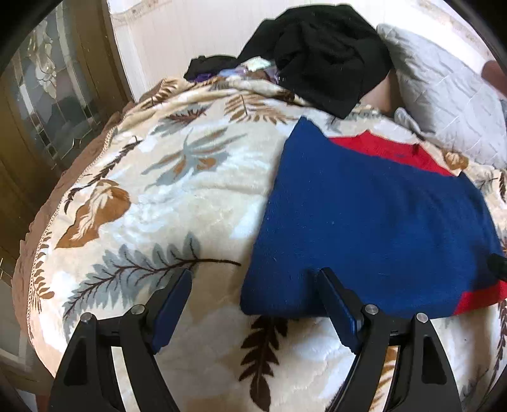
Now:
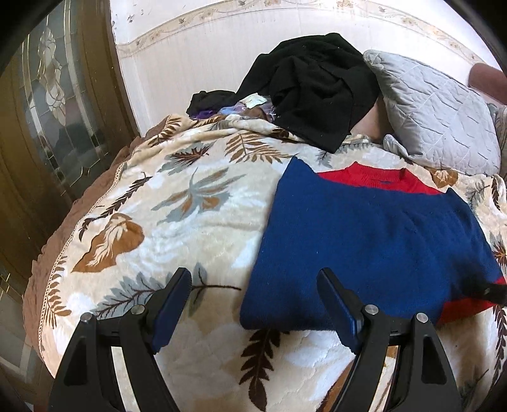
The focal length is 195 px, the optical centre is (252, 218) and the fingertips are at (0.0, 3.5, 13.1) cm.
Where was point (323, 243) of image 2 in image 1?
[336, 213]
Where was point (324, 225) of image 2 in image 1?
[339, 192]
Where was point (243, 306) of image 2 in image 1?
[244, 286]
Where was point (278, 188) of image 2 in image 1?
[284, 151]
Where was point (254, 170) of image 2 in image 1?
[257, 130]
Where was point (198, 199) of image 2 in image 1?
[193, 161]
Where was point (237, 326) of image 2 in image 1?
[237, 310]
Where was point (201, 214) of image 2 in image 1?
[195, 176]
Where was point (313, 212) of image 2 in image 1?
[326, 176]
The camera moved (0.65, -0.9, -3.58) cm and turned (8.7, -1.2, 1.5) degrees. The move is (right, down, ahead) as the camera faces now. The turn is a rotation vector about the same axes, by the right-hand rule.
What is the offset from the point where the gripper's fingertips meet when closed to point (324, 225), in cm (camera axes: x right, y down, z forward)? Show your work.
Match in image 1: (339, 192)
Lens distortion: too large to triangulate
Depth by eye ~ 21.2 cm
Right of the camera ~ 8.2 cm
Down from the camera ~ 0.8 cm
From the fingertips = (right, down, depth) - fingertips = (8.2, 0.8, 21.2) - (0.0, 3.5, 13.1) = (8.2, -2.7, 8.1) cm
Is that point where the fingertips would close? no
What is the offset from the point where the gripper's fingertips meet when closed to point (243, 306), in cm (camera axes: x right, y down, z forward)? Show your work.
Match in image 1: (244, 286)
Lens distortion: too large to triangulate
Depth by eye ~ 15.3 cm
Right of the camera ~ -0.8 cm
Down from the camera ~ 7.4 cm
From the fingertips = (right, down, depth) - fingertips = (-0.8, 7.4, 15.3) - (0.0, 3.5, 13.1) = (-0.8, 3.9, 2.2) cm
Is that point where the fingertips would close? no
